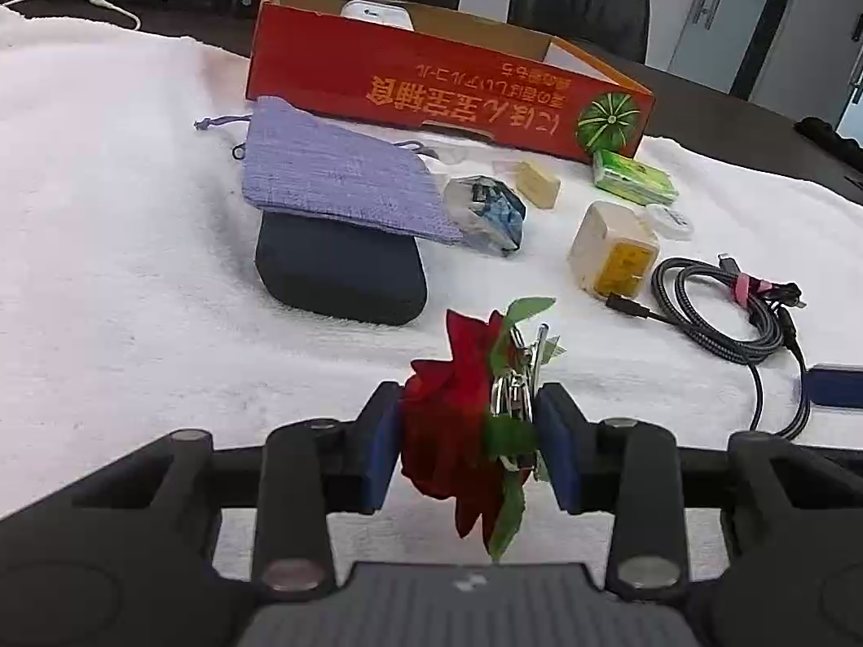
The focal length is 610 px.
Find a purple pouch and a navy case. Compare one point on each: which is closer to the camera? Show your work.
Purple pouch: pixel (334, 180), depth ≈ 25.9 cm
Navy case: pixel (342, 274), depth ≈ 22.7 cm
Comparison: 22.7 < 25.9
Closer to the camera: navy case
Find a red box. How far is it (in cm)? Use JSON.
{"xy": [428, 86], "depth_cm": 42.1}
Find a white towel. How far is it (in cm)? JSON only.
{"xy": [28, 229], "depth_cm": 21.6}
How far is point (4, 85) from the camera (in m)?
0.32
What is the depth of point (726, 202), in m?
0.53
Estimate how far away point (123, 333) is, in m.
0.19
